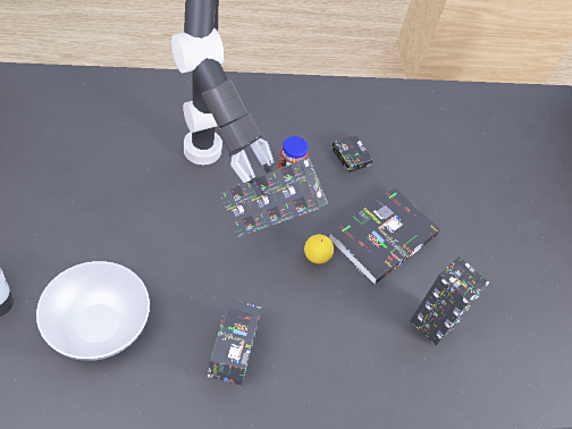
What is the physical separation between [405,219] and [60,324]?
2.468ft

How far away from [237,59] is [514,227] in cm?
154.5

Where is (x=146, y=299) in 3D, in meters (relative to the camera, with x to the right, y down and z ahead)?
(-0.258, 0.157, 1.241)

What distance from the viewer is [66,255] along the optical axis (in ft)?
4.406

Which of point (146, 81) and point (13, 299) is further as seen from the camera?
point (146, 81)

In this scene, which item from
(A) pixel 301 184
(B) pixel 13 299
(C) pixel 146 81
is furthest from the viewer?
(C) pixel 146 81

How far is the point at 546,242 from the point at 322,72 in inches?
57.46

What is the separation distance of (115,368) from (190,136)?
554 millimetres

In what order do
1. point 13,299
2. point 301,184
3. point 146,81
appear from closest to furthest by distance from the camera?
1. point 301,184
2. point 13,299
3. point 146,81

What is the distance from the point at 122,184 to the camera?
146.1 centimetres

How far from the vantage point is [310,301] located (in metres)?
1.354

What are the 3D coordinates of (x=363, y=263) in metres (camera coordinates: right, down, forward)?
(0.166, 0.105, 1.395)

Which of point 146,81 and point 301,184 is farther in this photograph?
point 146,81

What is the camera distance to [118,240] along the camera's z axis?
1.379 metres

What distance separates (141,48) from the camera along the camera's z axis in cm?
267.4

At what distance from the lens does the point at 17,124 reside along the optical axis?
151.9cm

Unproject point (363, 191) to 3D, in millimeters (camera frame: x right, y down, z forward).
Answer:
(183, -55, 1540)

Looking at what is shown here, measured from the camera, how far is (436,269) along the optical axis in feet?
4.723

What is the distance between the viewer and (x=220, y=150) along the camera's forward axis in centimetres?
152.2

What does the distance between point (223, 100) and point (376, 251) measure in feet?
1.620

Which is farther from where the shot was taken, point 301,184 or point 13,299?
point 13,299

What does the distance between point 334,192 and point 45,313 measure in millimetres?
669

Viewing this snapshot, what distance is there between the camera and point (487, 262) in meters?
1.468
